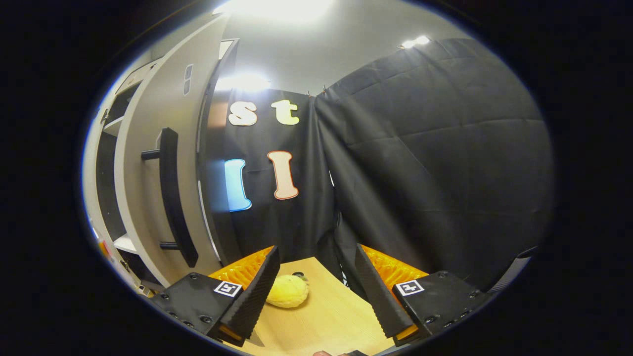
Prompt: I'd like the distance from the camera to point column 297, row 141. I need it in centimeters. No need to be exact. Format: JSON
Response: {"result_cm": 105}

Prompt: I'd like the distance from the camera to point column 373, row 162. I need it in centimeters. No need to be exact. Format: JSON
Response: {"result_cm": 75}

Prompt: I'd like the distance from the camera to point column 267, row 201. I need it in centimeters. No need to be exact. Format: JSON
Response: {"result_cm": 82}

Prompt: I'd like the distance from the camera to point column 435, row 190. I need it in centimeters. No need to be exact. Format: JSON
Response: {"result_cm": 48}

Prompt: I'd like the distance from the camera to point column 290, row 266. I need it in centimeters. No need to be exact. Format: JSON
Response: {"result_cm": 74}

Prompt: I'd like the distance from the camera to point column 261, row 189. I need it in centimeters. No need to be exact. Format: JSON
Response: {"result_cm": 82}

